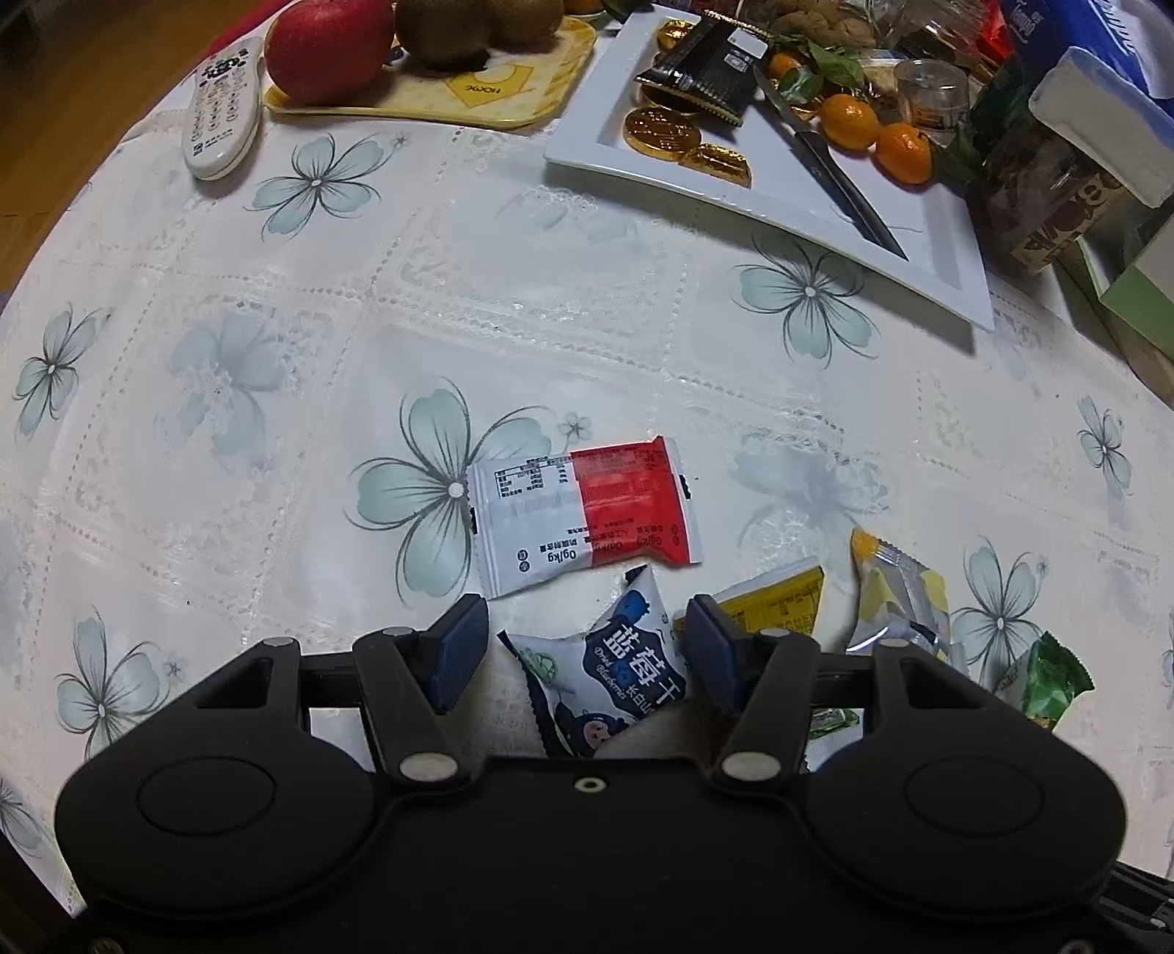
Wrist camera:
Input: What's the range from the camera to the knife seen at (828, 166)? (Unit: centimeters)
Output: The depth is 25.0 cm.
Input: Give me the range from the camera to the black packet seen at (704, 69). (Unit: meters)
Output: That's 0.249 m.
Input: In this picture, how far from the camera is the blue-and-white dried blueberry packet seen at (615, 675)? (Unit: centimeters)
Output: It's about 15.4 cm away.
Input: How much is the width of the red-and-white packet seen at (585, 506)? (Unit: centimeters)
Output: That'd be about 4.0 cm.
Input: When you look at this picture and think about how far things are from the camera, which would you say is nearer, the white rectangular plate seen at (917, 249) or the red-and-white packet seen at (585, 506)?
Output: The red-and-white packet is the nearer one.
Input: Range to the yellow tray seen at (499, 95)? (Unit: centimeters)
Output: 25.5 cm.
